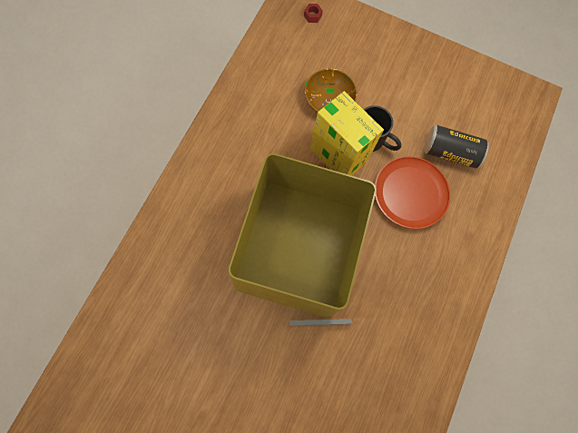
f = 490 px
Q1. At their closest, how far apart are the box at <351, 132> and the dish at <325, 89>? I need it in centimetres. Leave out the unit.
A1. 2

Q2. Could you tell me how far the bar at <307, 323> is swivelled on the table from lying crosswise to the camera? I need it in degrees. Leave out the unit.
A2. 2

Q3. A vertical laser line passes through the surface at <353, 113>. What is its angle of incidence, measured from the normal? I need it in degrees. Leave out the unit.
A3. 0

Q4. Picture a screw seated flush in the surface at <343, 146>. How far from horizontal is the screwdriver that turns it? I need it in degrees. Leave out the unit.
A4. 0

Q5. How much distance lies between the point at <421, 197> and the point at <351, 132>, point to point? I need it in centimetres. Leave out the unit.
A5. 25

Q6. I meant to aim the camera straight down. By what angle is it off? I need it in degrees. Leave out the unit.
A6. 17

